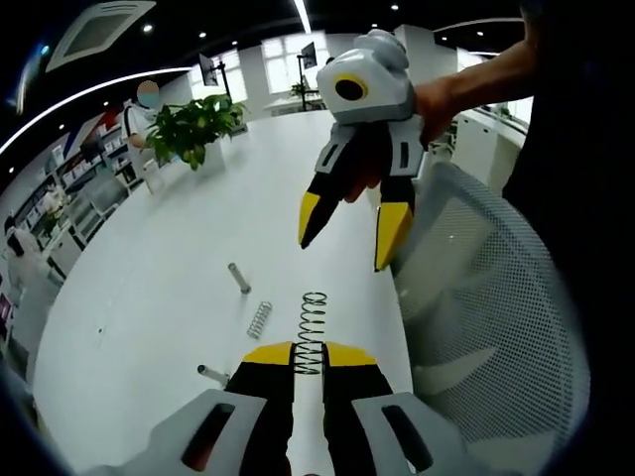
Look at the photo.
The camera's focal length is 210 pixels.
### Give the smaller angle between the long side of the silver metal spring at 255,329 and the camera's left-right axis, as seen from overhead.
71 deg.

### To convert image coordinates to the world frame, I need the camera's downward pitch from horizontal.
42 deg.

